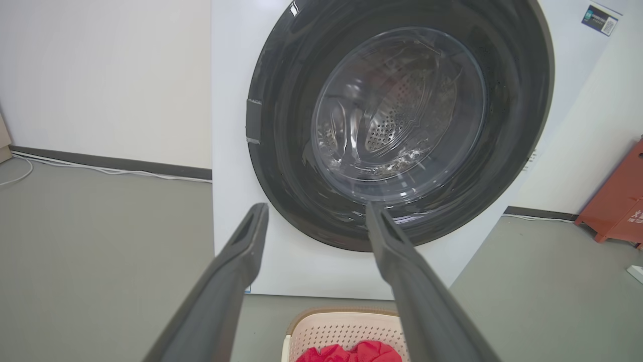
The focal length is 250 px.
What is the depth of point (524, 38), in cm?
34.3
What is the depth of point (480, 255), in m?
0.964
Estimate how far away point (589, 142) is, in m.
1.174
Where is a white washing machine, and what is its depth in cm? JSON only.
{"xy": [387, 98], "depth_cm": 42.8}
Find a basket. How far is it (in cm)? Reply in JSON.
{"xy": [322, 327], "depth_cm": 49.0}
